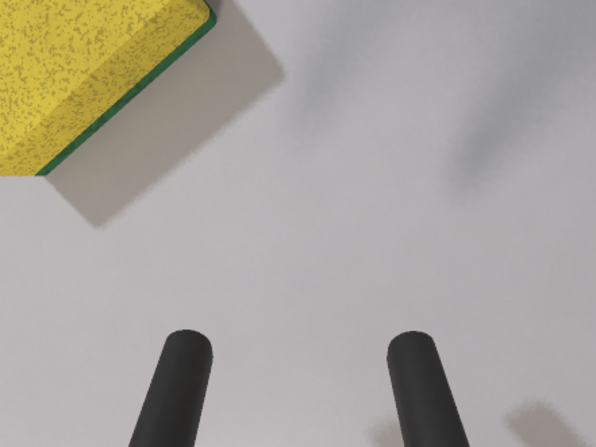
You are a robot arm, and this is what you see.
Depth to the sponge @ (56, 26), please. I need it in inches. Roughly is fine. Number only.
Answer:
6
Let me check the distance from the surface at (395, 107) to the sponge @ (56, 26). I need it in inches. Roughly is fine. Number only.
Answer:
5
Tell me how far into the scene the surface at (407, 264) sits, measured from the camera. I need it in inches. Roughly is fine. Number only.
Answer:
6
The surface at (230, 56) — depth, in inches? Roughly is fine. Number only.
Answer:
7
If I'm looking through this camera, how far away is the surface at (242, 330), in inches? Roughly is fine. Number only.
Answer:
7
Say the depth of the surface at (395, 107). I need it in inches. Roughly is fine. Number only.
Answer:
6
